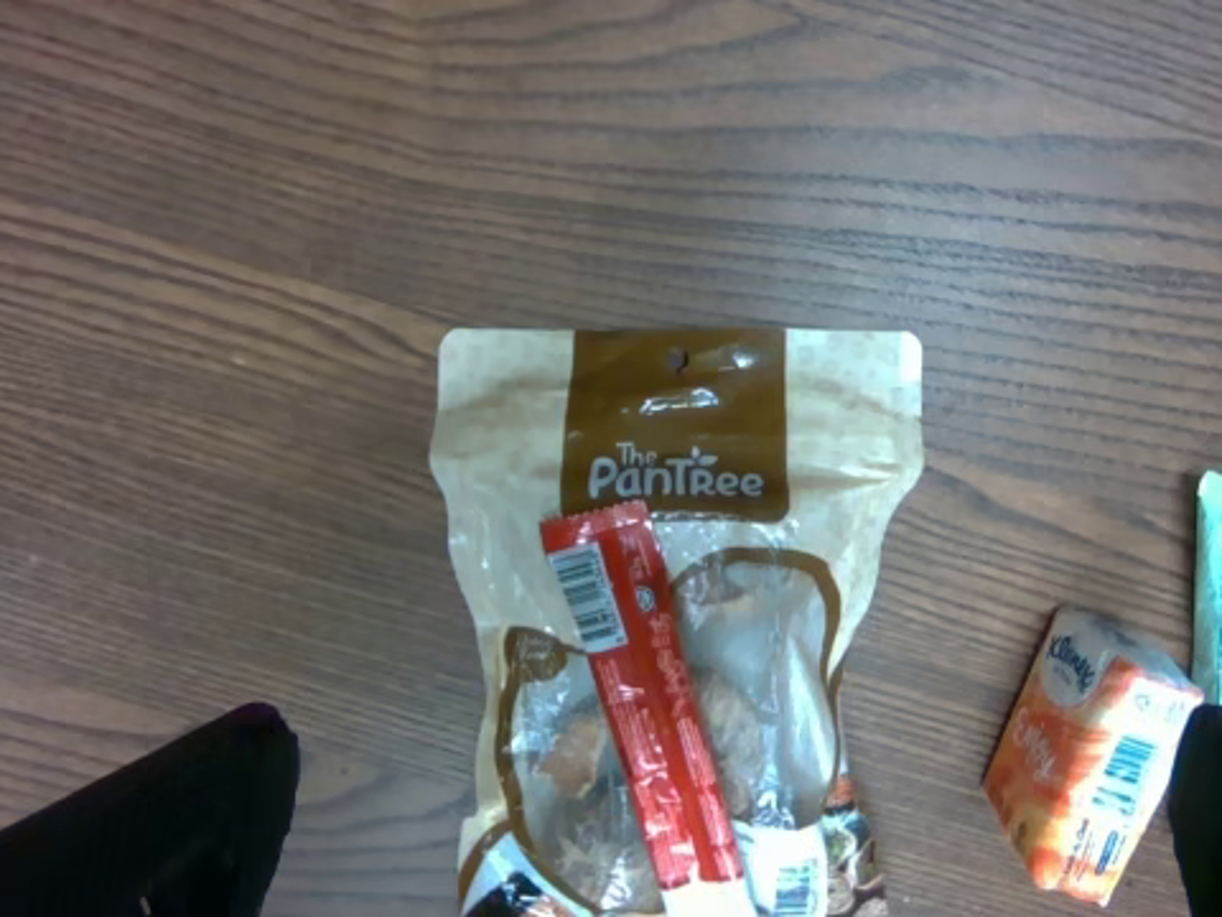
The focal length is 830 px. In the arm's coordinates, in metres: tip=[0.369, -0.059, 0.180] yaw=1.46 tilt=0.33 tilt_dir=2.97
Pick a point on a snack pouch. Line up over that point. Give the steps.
Snack pouch: pixel (749, 429)
Spot straight below the gripper: (707, 502)
Offset right in the image ≈ 0.013 m
Offset up in the image ≈ 0.022 m
Image right, in the arm's axes = (cos(yaw), sin(yaw)) = (cos(1.46), sin(1.46)) = (0.111, 0.994)
Image up, in the arm's axes = (-sin(yaw), cos(yaw)) = (-0.994, 0.111)
Move = offset right × image right + offset up × image up = 0.013 × (0.111, 0.994) + 0.022 × (-0.994, 0.111) = (-0.020, 0.015) m
Target = tip + move = (0.369, -0.059) + (-0.020, 0.015) = (0.349, -0.044) m
Distance to move = √((-0.020)² + 0.015²) = 0.025 m
Lined up already (within 0.02 m)? 0.025 ≥ 0.02, so no
